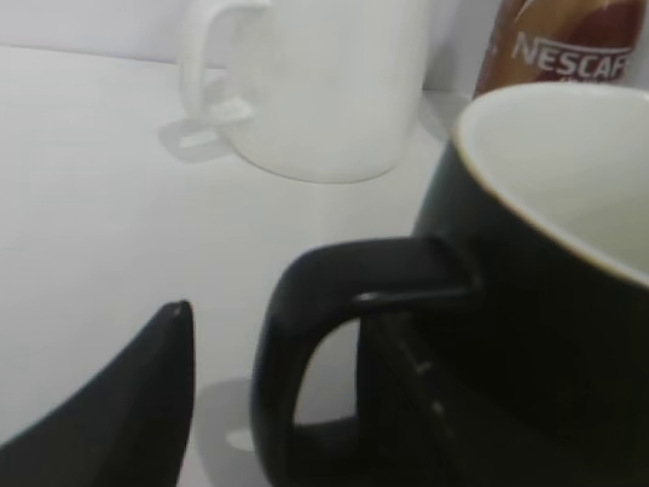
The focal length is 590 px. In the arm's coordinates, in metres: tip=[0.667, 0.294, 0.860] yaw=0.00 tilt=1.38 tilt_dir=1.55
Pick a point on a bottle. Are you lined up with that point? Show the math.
Bottle: pixel (569, 23)
Where the gripper would land if lowered straight down: (253, 459)
Offset right in the picture: about 0.116 m
Offset up in the picture: about 0.150 m
Picture right, in the arm's axes = (cos(yaw), sin(yaw)) = (cos(0.00), sin(0.00)) = (1.000, 0.000)
Picture up, in the arm's axes = (-sin(yaw), cos(yaw)) = (0.000, 1.000)
Move = offset right * picture right + offset up * picture up = 0.116 * (1.000, 0.000) + 0.150 * (0.000, 1.000) = (0.116, 0.150) m
Target = tip + move = (0.667, 0.294) + (0.116, 0.150) = (0.783, 0.444) m
Length of the move = sqrt(0.116^2 + 0.150^2) = 0.190 m
Lined up (within 0.02 m)? 0.190 >= 0.02, so no
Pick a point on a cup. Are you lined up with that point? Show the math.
Cup: pixel (319, 105)
Where the gripper would land if lowered straight down: (253, 459)
Offset right in the picture: about 0.021 m
Offset up in the picture: about 0.134 m
Picture right, in the arm's axes = (cos(yaw), sin(yaw)) = (cos(0.00), sin(0.00)) = (1.000, 0.000)
Picture up, in the arm's axes = (-sin(yaw), cos(yaw)) = (0.000, 1.000)
Move = offset right * picture right + offset up * picture up = 0.021 * (1.000, 0.000) + 0.134 * (0.000, 1.000) = (0.021, 0.134) m
Target = tip + move = (0.667, 0.294) + (0.021, 0.134) = (0.688, 0.428) m
Length of the move = sqrt(0.021^2 + 0.134^2) = 0.136 m
Lined up (within 0.02 m)? 0.136 >= 0.02, so no
